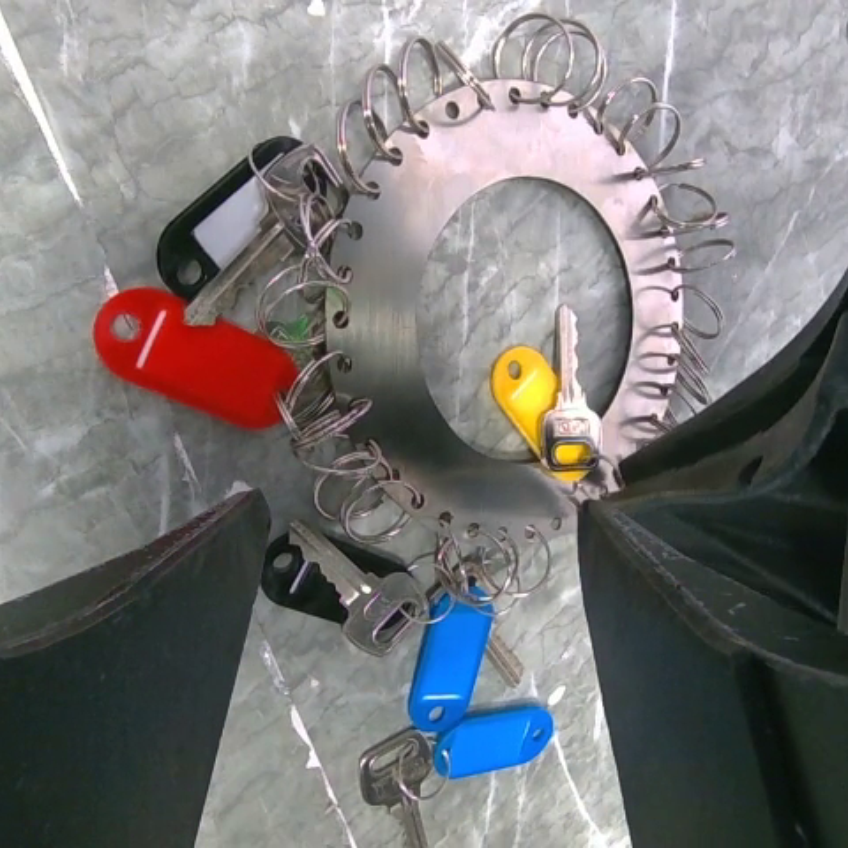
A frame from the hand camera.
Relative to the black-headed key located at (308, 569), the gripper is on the right.
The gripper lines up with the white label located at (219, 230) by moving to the left.
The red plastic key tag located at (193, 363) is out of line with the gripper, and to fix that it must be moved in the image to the right.
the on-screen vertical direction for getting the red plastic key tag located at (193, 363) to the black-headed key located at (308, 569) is down
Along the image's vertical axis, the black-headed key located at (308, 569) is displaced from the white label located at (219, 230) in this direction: down.
